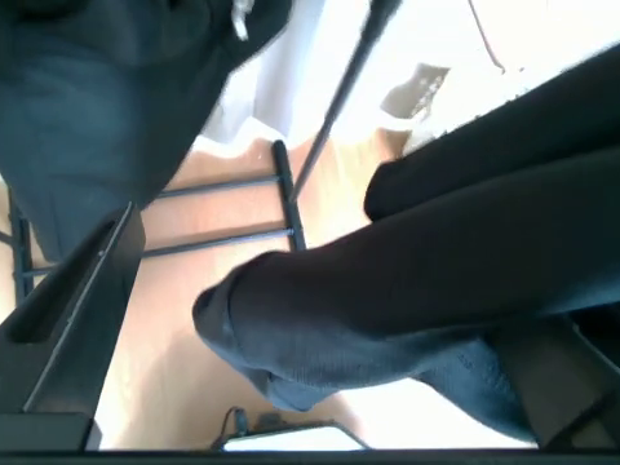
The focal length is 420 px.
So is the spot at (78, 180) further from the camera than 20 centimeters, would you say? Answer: Yes
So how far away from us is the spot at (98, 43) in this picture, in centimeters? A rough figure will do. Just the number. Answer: 29
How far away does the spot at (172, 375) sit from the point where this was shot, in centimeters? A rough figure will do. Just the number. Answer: 109
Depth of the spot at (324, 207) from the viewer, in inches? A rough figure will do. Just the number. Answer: 51
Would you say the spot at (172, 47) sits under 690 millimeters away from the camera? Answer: Yes
